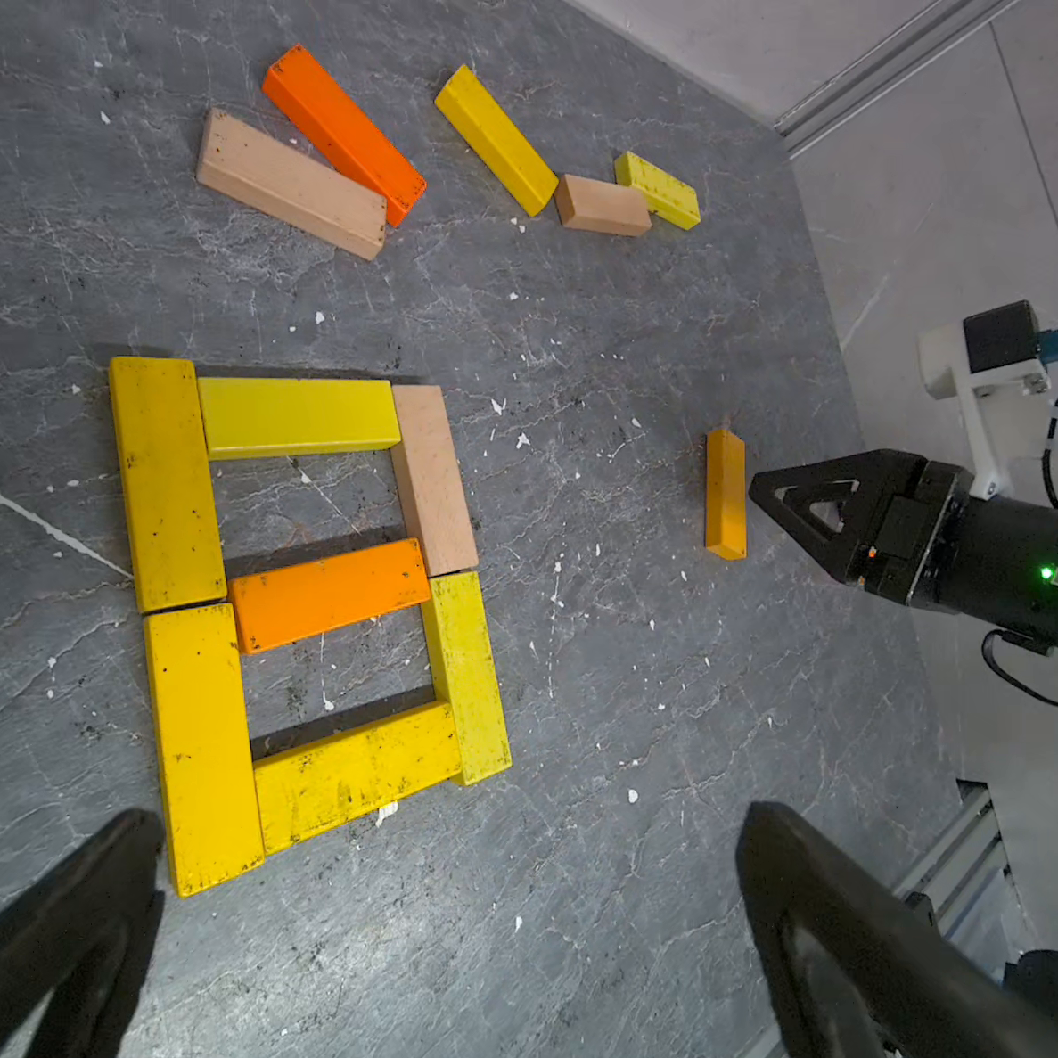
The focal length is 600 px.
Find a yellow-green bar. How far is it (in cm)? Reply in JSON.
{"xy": [268, 417], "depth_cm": 25.1}
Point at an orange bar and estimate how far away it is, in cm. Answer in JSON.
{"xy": [304, 91], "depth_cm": 29.7}
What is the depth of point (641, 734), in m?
0.356
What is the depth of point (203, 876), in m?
0.205
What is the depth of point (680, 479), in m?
0.431
